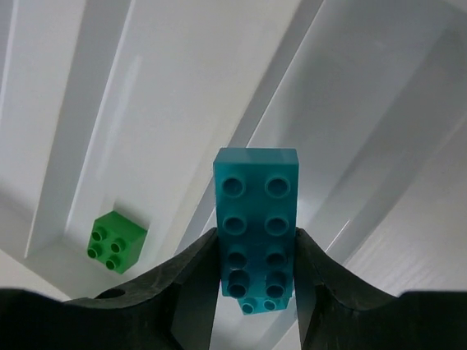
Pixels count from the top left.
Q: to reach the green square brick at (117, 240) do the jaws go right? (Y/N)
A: N
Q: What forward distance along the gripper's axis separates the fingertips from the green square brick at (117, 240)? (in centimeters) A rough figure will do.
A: 4 cm from the fingertips.
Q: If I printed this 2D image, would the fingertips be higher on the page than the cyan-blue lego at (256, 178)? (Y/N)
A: N.
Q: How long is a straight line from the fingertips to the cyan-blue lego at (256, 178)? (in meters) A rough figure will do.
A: It measures 0.04 m.
